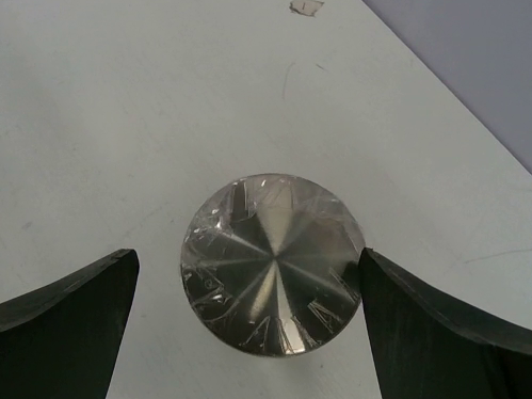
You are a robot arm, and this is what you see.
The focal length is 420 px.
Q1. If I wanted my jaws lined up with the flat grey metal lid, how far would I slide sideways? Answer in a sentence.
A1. The TCP must translate sideways to align with the flat grey metal lid, by 0.9 centimetres right.

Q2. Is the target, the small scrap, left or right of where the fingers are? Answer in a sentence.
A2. In the photo, the small scrap is found to the right of the gripper.

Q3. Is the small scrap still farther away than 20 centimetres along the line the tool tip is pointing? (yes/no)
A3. Yes.

